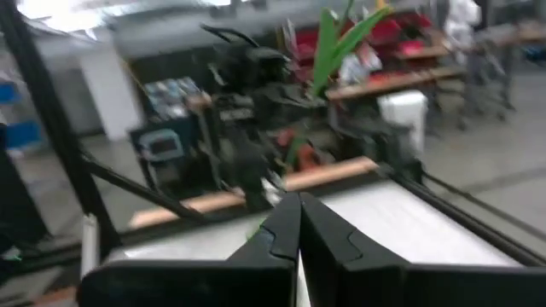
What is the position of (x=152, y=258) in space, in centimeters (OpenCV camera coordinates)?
(-26.5, 22.5, 59.2)

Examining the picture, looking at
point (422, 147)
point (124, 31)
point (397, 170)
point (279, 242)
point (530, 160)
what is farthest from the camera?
point (124, 31)

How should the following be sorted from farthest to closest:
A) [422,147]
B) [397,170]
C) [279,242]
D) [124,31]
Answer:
[124,31] > [422,147] > [397,170] > [279,242]

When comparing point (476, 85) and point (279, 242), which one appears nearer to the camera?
point (279, 242)

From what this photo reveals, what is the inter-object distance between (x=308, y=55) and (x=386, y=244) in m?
4.05

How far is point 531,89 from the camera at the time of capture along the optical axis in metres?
4.26

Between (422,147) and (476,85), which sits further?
(476,85)

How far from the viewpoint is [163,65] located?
4448 millimetres

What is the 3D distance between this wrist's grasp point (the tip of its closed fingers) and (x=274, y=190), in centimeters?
60.6

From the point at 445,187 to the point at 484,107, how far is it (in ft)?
7.84

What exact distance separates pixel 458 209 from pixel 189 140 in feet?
7.91

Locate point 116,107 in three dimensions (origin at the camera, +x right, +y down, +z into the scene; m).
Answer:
(-2.722, -0.810, 4.711)

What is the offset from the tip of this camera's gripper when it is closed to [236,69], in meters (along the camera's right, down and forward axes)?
(-0.070, -0.153, 0.325)

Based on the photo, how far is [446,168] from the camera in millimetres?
2518

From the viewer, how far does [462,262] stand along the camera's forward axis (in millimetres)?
429

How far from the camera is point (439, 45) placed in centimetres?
355.0

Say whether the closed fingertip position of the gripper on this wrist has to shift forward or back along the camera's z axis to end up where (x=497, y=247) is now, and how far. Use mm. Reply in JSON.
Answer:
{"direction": "forward", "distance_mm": 330}

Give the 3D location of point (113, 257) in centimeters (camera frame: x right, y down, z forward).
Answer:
(-36.6, 23.3, 61.9)

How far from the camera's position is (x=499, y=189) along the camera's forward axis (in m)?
2.05

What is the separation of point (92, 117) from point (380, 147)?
477.5 cm

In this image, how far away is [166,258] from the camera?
1.911 feet

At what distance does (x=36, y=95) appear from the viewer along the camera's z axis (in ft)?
1.73

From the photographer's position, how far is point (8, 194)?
2.34 metres

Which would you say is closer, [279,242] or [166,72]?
[279,242]

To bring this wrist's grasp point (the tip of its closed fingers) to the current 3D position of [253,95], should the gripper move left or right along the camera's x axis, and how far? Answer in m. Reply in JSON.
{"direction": "left", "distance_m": 0.040}

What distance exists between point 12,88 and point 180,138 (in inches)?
105.71

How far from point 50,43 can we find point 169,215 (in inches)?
207.93
